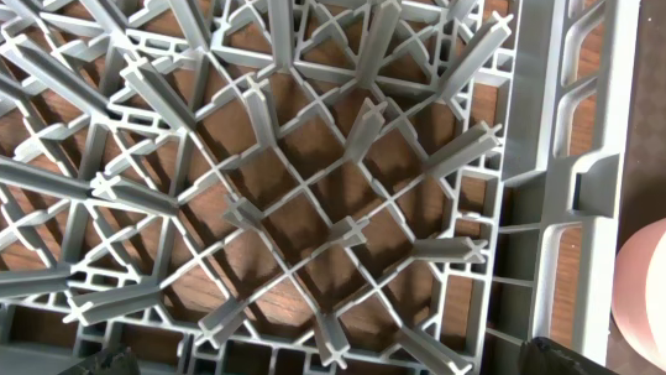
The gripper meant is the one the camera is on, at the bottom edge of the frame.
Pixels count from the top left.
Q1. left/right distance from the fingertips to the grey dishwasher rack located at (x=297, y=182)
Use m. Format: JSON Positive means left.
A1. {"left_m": 0.018}

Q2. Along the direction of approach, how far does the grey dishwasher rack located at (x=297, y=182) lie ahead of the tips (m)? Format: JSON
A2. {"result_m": 0.175}

